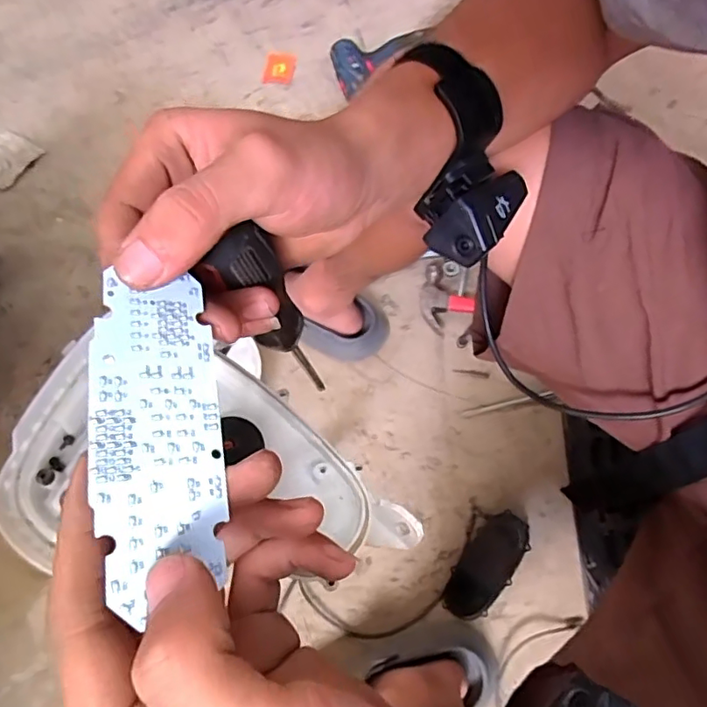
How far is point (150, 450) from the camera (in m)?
0.164
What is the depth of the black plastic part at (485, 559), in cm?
64.7
